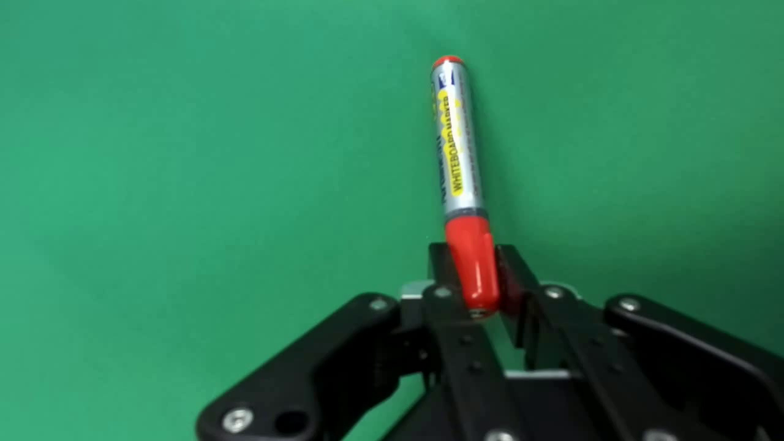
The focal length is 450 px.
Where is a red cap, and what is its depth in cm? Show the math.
Pixel: (469, 237)
Edges: (462, 216), (490, 313)
Span in the image = √((490 − 462)² + (313 − 216)²) = 101 px
Physical span ≈ 3.9 cm
Distance = focal length × physical span ÷ span in the image = 450 × 3.9 ÷ 101 = 17.4 cm
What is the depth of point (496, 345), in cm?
20.1
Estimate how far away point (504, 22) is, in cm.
22.6
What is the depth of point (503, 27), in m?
0.226
